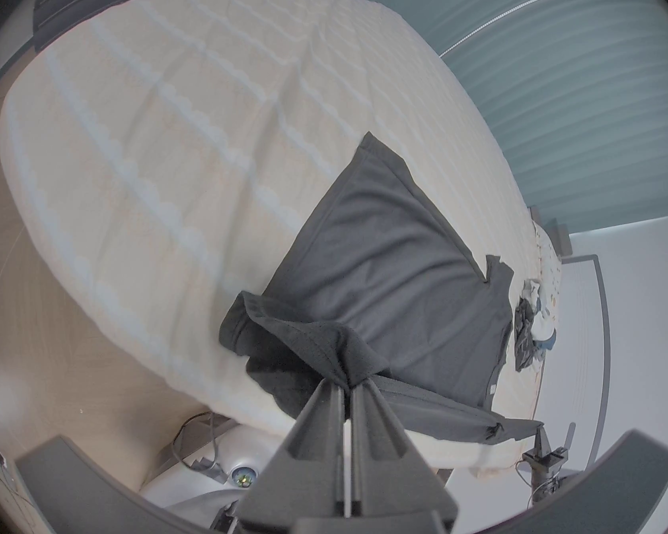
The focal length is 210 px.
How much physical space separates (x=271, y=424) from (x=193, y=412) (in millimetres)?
69

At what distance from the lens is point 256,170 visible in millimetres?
172

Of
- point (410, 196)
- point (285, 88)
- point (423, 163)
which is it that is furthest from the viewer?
point (423, 163)

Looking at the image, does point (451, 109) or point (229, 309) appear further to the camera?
point (451, 109)

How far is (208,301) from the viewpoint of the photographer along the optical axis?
0.140 metres

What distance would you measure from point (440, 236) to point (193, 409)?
14.69 inches

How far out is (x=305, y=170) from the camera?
20.0 centimetres

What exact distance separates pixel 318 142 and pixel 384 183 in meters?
0.093

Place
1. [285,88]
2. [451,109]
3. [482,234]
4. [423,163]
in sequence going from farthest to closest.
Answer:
[451,109] → [482,234] → [423,163] → [285,88]

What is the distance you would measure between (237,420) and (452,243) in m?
0.383

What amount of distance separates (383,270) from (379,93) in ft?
1.053

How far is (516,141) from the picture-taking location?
96.3cm

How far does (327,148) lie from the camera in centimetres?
21.9

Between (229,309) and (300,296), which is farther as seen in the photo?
(300,296)

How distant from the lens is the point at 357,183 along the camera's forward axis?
0.743 ft

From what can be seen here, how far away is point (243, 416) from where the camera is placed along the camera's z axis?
0.147 m

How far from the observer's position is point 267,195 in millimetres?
176

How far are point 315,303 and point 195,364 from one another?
0.109 m

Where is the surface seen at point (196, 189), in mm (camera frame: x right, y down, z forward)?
(-110, -62, 144)

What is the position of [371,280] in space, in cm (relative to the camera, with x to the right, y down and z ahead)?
(4.0, 1.4, 21.6)

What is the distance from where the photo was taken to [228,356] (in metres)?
0.141

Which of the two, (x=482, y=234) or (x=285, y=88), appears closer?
(x=285, y=88)

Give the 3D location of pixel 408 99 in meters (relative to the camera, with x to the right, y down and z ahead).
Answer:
(0.154, -0.360, 0.351)
